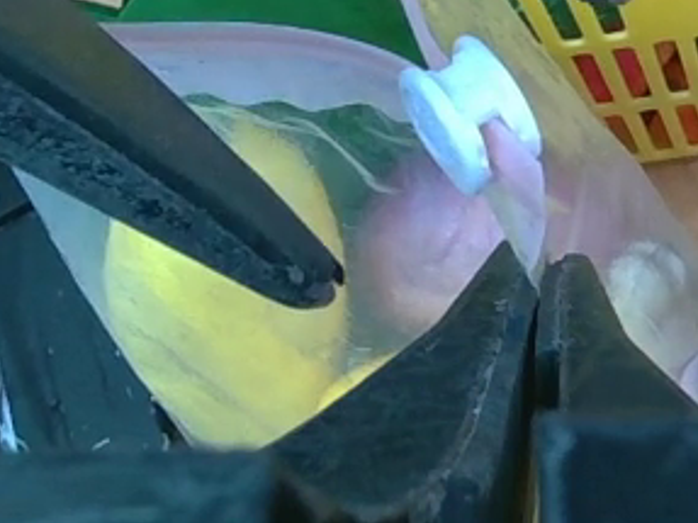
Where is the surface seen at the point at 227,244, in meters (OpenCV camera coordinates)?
(-0.011, -0.002, 0.107)

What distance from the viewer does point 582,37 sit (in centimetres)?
34.6

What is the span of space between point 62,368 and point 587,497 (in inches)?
20.06

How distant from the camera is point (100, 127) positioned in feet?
0.312

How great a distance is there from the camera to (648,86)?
384 mm

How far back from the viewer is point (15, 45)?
9.3 cm

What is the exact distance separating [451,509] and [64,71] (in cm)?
5.3

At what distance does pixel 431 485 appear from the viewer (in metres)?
0.072

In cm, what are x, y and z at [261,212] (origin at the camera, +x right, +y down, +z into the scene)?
(-0.8, -0.5, 11.2)

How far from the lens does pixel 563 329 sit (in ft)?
0.359

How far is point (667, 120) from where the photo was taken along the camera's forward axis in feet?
1.317

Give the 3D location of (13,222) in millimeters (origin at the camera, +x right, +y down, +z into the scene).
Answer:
(-162, -22, 571)

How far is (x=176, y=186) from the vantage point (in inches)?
3.97

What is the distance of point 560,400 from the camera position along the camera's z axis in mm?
93

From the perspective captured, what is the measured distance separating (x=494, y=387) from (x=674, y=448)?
0.062 m
